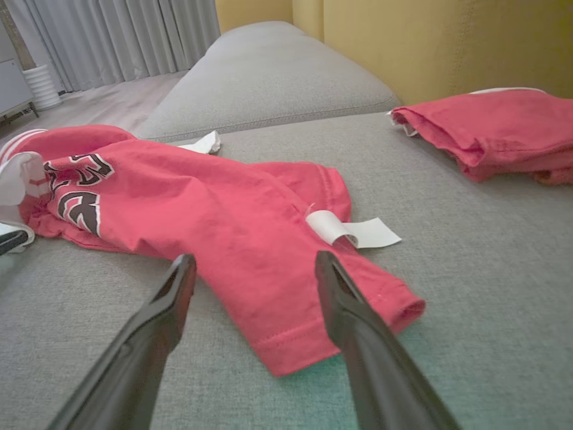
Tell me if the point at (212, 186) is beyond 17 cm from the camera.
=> yes
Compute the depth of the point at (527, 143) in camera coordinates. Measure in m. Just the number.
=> 0.220
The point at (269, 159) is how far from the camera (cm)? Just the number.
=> 29.6
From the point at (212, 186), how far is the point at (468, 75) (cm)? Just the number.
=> 49.8
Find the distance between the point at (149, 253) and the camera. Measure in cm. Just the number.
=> 17.1
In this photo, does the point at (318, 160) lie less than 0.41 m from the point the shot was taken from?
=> yes
